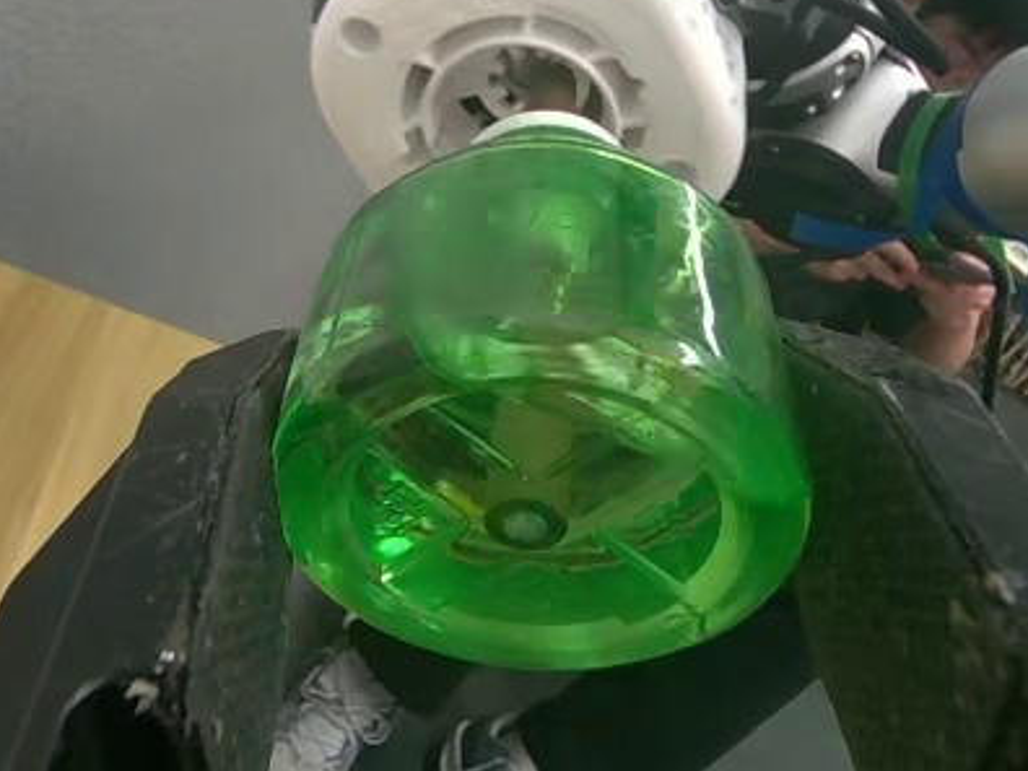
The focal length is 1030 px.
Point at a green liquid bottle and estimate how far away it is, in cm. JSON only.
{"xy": [536, 452], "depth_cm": 8.2}
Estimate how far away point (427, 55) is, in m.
0.130
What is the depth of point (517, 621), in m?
0.092
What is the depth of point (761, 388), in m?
0.077
